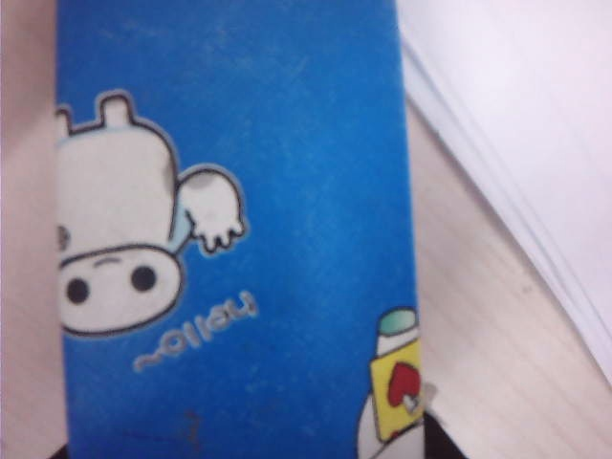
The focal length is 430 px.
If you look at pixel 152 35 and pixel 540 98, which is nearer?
pixel 152 35

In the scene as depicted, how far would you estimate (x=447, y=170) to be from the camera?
11.9 centimetres

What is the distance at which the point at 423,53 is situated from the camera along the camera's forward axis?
0.116 metres

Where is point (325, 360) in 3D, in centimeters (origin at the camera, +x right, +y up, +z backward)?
(0.2, -2.3, -7.6)

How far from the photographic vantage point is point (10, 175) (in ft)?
0.383

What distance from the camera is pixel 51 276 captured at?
0.121 metres

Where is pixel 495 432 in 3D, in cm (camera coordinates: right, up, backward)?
(5.4, -5.9, -12.7)

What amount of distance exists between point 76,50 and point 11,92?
61 mm

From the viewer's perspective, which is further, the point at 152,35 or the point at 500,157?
the point at 500,157

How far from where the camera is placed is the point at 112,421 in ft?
0.231

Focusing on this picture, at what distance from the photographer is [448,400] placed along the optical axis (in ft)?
0.414

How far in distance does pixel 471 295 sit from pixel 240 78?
0.087 meters

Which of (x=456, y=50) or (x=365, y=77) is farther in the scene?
(x=456, y=50)

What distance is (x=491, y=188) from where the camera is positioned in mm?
119

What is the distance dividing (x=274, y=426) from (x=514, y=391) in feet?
0.271

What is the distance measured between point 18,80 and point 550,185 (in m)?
0.145

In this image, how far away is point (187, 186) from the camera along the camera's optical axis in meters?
0.076
